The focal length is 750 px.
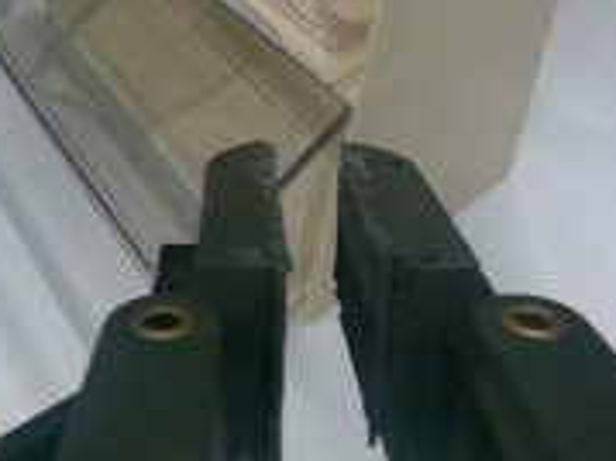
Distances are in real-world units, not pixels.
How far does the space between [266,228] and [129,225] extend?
0.655ft

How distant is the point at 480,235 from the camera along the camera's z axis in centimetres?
34.5

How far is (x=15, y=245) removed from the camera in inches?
14.17

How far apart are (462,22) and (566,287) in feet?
0.47

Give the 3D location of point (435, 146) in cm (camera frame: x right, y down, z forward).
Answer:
(4.7, -3.2, 28.6)

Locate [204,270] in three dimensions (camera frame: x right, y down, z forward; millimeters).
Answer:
(-11, 4, 78)

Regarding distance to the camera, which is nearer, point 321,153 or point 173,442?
point 173,442

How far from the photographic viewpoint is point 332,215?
0.27 m

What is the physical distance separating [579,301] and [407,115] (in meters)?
0.13

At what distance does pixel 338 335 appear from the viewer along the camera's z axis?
326 mm

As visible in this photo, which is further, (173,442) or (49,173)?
(49,173)

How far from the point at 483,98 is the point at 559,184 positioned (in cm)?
9.2

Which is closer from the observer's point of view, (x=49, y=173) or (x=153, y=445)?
(x=153, y=445)

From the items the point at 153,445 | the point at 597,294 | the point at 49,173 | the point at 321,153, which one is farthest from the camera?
the point at 49,173

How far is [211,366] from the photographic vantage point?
6.5 cm

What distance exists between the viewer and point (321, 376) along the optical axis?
1.044 feet

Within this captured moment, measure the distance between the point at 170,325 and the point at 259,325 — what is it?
11 mm

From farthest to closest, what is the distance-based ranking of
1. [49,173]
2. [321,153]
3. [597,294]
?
[49,173], [597,294], [321,153]

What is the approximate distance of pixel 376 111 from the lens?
24.0 centimetres

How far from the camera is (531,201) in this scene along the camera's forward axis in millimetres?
352

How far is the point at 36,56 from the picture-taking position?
338mm

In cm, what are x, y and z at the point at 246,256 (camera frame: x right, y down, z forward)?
(-0.7, 0.3, 8.0)

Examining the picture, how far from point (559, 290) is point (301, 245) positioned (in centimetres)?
11.7
